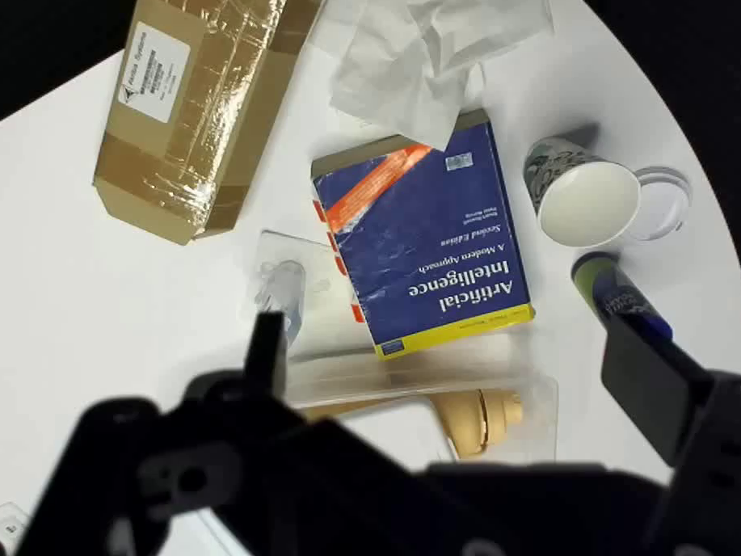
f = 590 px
[request] If someone pokes the right side of the book from the camera's perspective, does it slide closer or farther with respect to the white lid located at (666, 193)?
[reply] farther
[request] Going to the white lid after the book, would the gripper head left or right?
[reply] right
